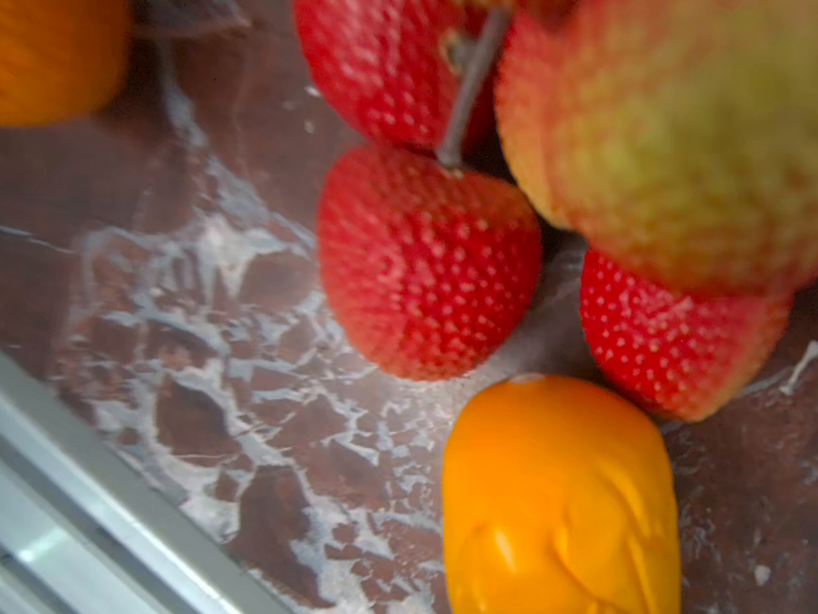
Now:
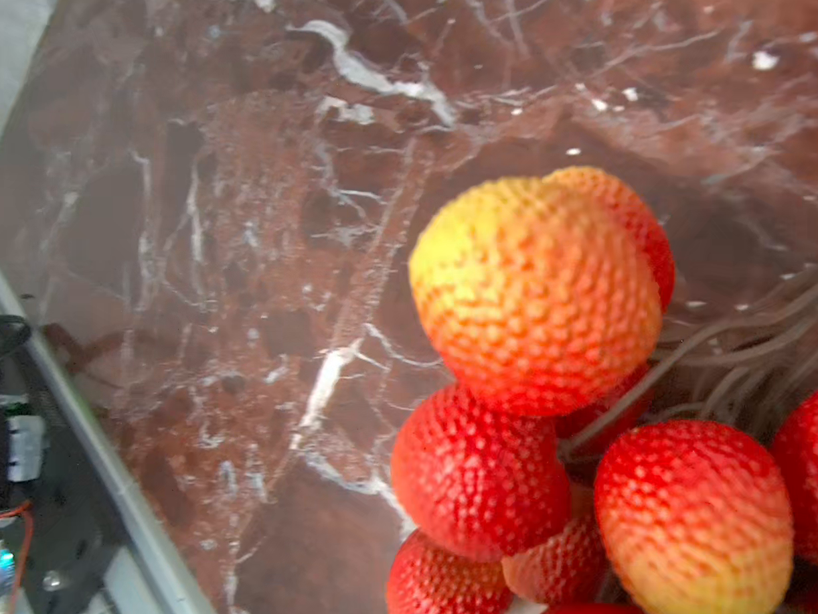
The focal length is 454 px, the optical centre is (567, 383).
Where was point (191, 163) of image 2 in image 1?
out of view
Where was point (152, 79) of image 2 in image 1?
out of view
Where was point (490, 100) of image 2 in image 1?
out of view
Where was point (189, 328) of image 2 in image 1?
out of view
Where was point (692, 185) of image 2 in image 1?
out of view
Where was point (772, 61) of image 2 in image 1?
out of view
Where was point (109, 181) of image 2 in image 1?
out of view
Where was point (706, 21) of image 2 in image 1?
out of view
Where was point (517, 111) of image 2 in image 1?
out of view
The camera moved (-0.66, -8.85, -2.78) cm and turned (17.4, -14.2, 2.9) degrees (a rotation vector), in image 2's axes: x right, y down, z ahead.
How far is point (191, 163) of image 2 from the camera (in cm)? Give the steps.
Same point in image 1: out of view, so can't triangulate
Estimated depth: about 24.8 cm
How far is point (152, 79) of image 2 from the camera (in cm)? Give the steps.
Same point in image 1: out of view, so can't triangulate
Estimated depth: about 27.1 cm
